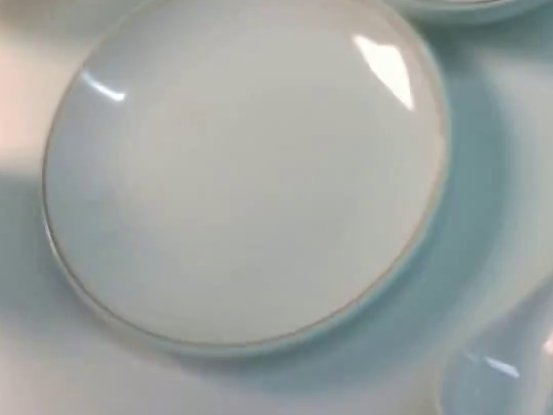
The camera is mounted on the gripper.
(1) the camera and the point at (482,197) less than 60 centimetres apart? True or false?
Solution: true
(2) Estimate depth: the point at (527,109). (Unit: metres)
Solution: 0.398
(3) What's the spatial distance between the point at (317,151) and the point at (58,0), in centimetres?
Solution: 17.9
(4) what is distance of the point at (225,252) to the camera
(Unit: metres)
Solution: 0.403
